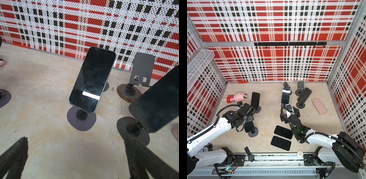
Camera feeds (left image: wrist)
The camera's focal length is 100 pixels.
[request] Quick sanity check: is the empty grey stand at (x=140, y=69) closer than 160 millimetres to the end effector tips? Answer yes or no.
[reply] no
